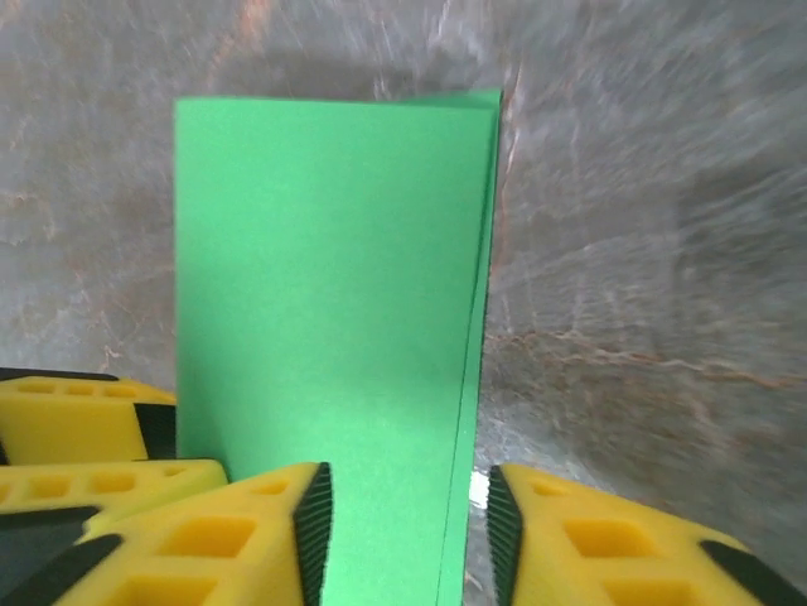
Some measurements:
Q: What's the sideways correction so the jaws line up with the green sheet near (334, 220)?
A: 18 mm to the left.
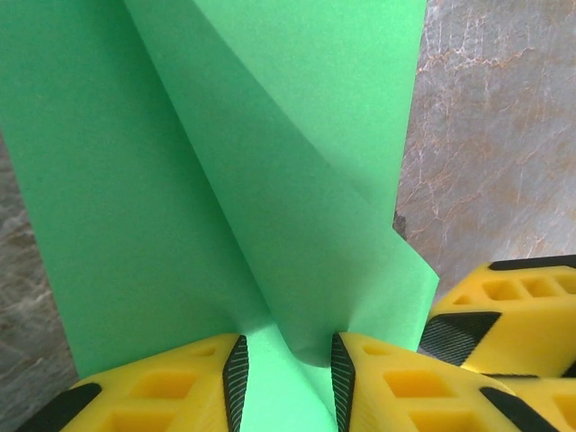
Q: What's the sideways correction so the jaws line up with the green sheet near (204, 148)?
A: 16 mm to the left.
